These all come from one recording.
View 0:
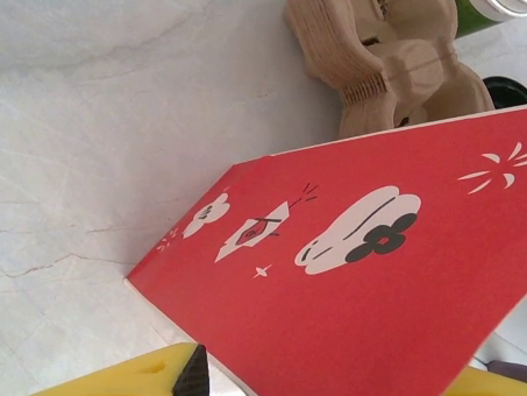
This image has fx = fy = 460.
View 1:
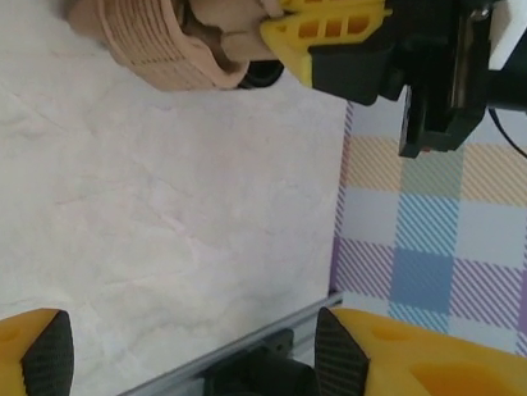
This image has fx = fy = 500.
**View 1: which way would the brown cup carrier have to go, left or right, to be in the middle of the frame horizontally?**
right

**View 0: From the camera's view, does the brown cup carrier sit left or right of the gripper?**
right

